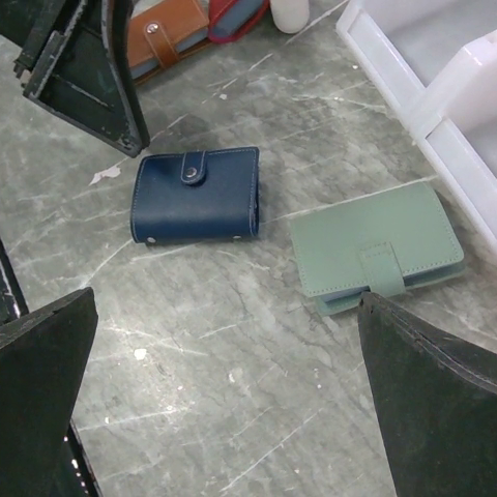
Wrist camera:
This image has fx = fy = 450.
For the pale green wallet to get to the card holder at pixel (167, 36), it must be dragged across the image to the left.
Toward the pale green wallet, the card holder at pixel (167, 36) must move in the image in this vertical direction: down.
